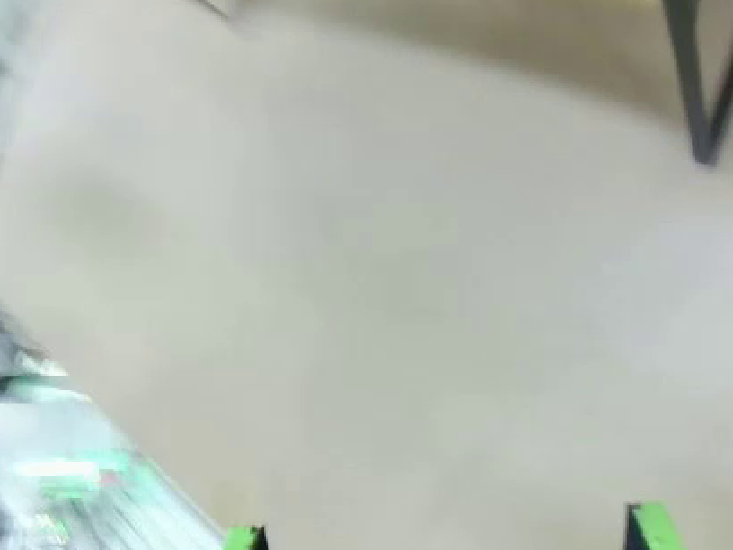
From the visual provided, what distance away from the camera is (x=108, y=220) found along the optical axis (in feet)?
1.966

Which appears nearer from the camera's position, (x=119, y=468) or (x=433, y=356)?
(x=433, y=356)

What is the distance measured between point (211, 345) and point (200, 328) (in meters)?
0.019

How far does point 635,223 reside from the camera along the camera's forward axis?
341 millimetres

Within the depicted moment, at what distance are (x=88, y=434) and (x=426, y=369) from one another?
0.486 metres

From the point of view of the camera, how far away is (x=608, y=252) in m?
0.347

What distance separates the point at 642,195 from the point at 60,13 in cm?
74.3

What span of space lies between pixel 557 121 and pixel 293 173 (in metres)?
0.198

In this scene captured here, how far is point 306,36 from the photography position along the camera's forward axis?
49.6 cm

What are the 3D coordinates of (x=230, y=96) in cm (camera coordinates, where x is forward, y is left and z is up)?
(53.1, 11.3, 15.2)

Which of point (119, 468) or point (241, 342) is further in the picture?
point (119, 468)

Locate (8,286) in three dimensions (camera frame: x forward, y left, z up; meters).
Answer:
(0.688, 0.417, -0.004)

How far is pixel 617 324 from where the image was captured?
0.338 metres

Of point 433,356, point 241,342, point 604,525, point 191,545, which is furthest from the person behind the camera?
point 191,545

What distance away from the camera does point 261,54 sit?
520mm

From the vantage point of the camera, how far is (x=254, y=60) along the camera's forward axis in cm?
52.4

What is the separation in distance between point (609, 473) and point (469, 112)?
0.234 metres

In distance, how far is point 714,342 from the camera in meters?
0.307

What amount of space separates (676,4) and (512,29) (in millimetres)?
212

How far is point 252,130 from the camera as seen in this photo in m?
0.510

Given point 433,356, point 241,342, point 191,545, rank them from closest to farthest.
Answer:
point 433,356
point 241,342
point 191,545

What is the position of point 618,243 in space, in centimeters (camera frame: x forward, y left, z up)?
(34.4, -13.9, 2.0)
